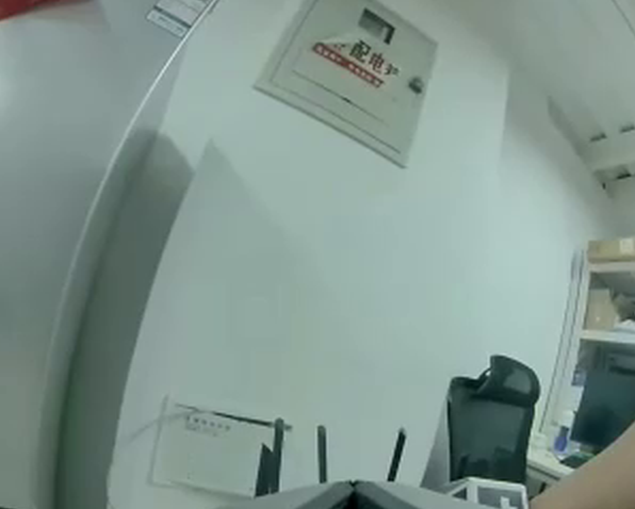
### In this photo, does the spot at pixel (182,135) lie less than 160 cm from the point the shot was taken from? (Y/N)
Y

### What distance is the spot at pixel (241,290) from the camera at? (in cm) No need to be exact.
73 cm

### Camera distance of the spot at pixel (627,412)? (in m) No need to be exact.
0.90 m

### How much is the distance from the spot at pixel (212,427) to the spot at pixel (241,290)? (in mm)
321 mm

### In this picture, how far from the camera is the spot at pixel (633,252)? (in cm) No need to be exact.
127 cm

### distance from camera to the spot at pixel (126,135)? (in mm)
397 mm

